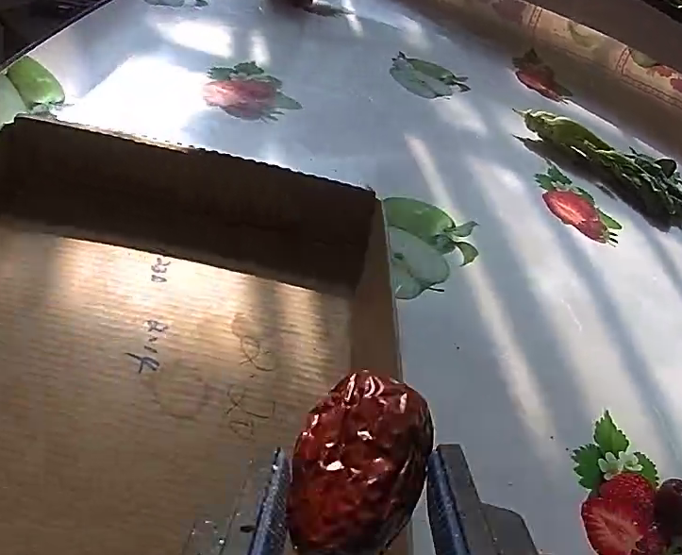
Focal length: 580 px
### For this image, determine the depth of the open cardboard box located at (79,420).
Around 19.7 centimetres

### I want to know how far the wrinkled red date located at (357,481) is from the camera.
Around 11.0 centimetres

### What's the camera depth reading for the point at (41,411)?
Around 19.5 centimetres

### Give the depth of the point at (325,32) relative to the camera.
Around 52.5 centimetres

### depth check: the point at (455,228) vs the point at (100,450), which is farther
The point at (455,228)

